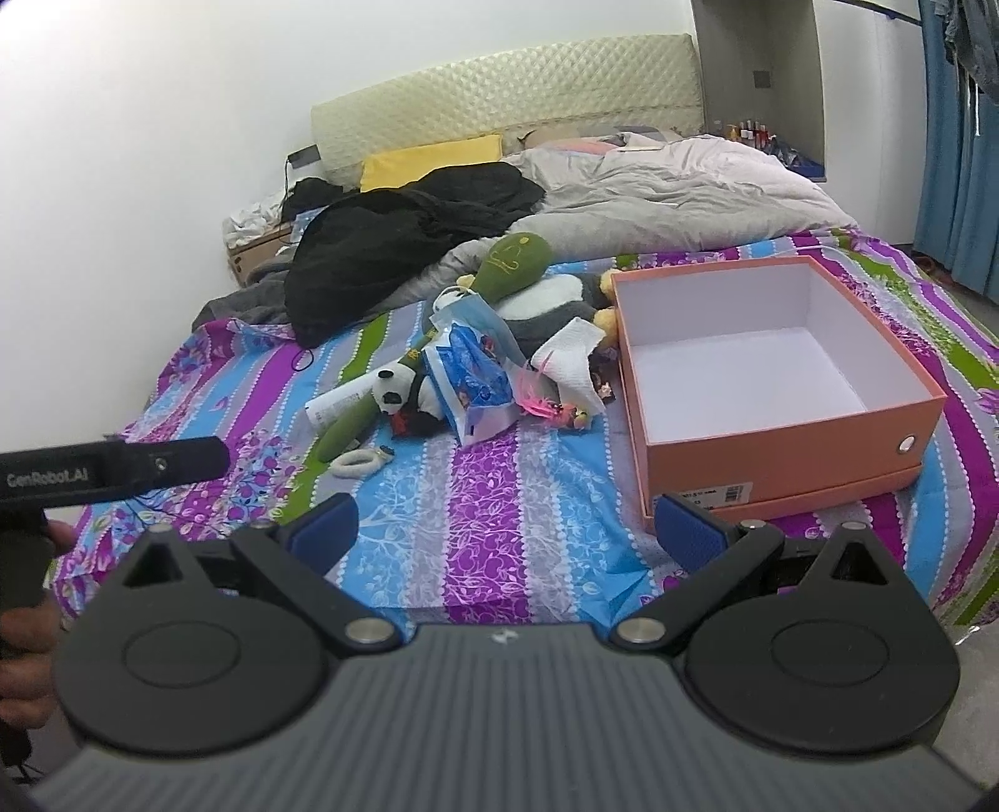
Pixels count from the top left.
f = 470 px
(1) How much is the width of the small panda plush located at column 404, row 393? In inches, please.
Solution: Around 2.8 in across.
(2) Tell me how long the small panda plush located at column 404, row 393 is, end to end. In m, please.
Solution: 0.104 m end to end.
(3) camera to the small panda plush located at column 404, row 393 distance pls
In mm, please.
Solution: It's about 572 mm away.
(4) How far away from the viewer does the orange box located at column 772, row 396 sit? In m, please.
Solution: Estimated at 0.513 m.
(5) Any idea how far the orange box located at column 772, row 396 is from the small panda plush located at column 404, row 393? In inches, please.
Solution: Looks like 18.2 in.
